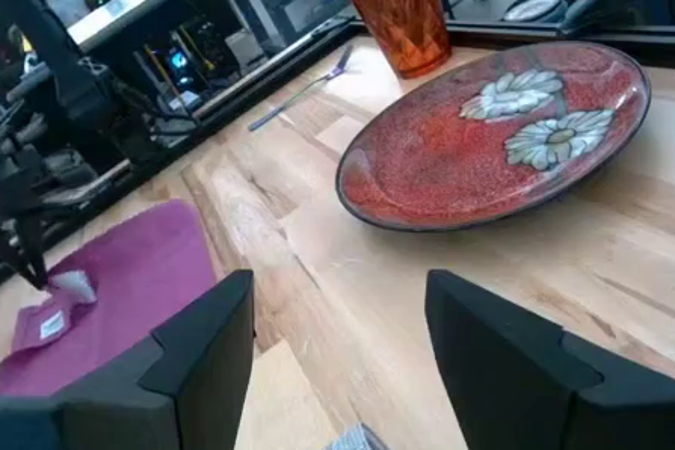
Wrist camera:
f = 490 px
Query: Must the end effector translate rightward to align with the red plate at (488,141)?
Result: yes
Query: I need the approach-axis distance from the fingertips to the purple napkin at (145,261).
Result: ~36.7 centimeters
Query: If you want to line up with the purple napkin, is it a left or a right move?
Result: left
Query: What's the forward offset of the red plate from the fingertips along the tool axis?
Result: ~25.8 centimeters
